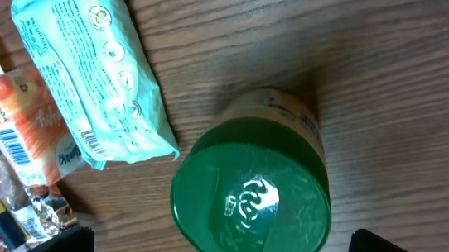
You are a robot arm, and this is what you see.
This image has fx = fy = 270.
> Rotating the picture 90 degrees counterclockwise, which would sit farther left, the teal packet at pixel x=76, y=28 or the snack packet at pixel x=12, y=97?
the teal packet
> Should a planner that only sees the right half of the picture be able to grasp the teal packet at pixel x=76, y=28?
no
